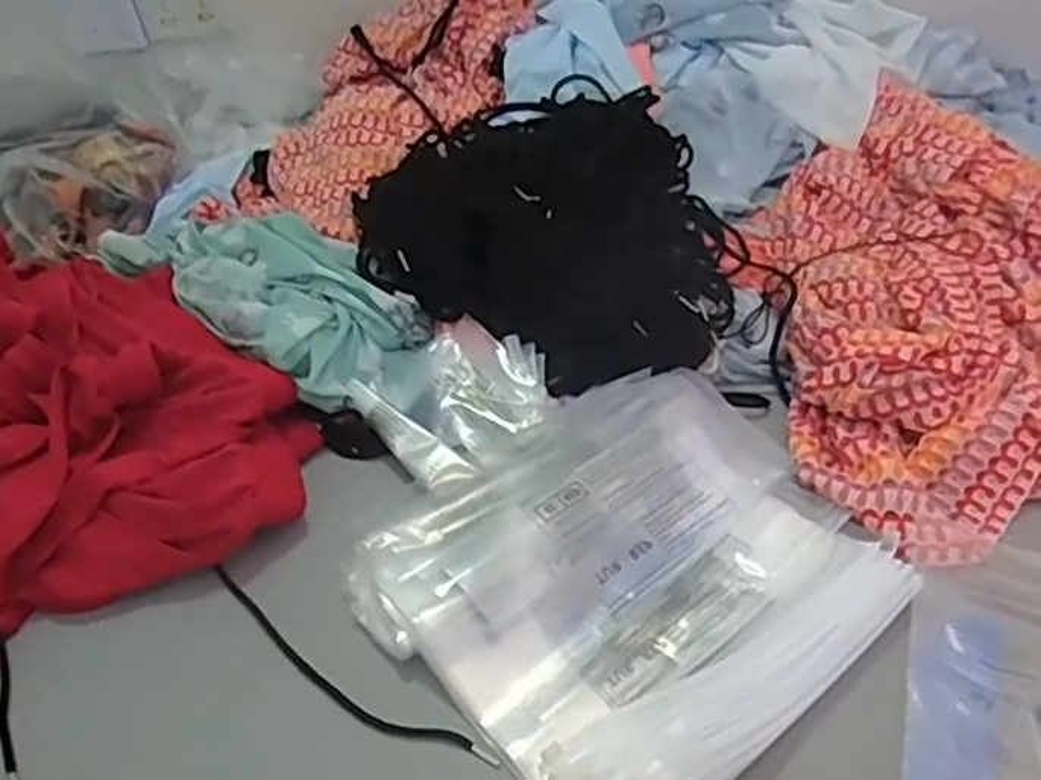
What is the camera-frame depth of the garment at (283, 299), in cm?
80.1
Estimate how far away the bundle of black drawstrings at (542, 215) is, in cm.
79.4
